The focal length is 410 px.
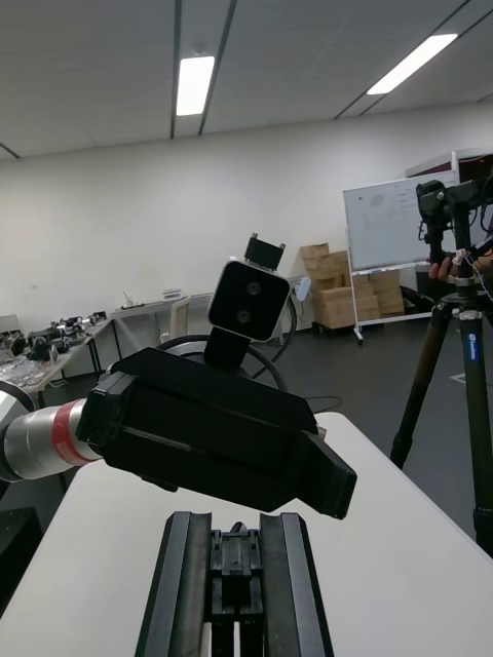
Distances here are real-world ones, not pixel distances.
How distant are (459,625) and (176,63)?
144.09 inches

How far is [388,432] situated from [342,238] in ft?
10.21

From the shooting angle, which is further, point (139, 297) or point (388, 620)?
point (139, 297)

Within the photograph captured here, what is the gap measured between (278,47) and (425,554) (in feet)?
11.83

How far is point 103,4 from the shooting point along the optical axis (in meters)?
2.35

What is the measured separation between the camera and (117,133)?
170.58 inches

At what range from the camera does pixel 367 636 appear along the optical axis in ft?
1.60

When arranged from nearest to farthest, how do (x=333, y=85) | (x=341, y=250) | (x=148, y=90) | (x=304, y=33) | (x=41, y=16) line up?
1. (x=41, y=16)
2. (x=304, y=33)
3. (x=148, y=90)
4. (x=333, y=85)
5. (x=341, y=250)

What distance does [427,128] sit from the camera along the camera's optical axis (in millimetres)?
5080

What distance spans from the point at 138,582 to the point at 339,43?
151.84 inches

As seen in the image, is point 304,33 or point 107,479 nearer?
point 107,479

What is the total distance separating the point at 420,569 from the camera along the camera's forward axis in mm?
573

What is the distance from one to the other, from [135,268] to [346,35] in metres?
3.11

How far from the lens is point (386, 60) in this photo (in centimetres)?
362.4

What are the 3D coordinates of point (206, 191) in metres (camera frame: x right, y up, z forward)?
(-0.404, 1.655, 4.824)

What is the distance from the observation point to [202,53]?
3043 mm

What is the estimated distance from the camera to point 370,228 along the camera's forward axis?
14.889 feet

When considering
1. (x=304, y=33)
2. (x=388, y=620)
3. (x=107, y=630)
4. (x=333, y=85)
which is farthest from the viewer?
(x=333, y=85)

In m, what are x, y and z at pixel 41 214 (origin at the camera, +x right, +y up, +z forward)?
(-2.287, 1.330, 4.605)

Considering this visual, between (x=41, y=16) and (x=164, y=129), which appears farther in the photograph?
(x=164, y=129)

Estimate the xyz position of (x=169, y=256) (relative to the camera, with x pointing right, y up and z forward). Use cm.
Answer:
(-84.8, 88.2, 484.4)

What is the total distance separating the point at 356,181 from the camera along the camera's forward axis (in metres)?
5.05

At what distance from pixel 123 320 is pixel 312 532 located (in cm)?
439.2
